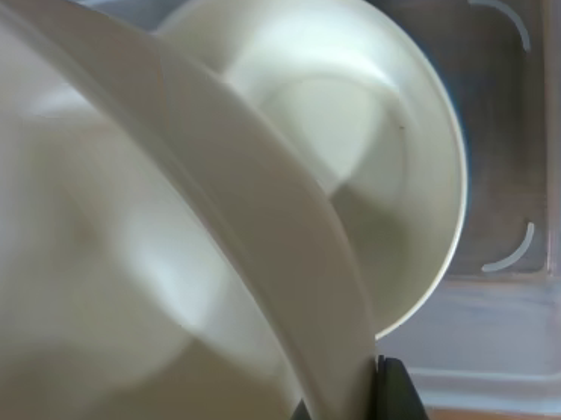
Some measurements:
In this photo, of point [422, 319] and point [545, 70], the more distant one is point [422, 319].
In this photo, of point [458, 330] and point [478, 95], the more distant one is point [458, 330].
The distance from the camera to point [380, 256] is 10 inches.
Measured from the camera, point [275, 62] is 10 inches away.
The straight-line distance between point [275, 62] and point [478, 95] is 4 inches.
